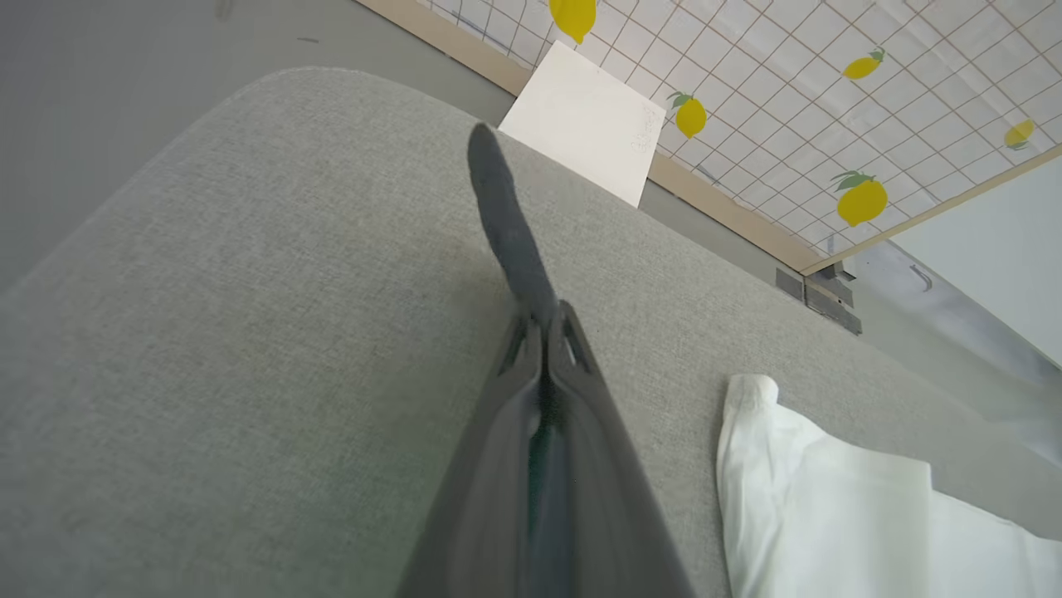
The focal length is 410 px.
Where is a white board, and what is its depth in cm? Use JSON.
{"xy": [585, 120], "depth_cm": 61.5}
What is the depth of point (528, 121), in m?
0.577
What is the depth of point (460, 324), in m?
0.193
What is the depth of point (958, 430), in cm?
30.0
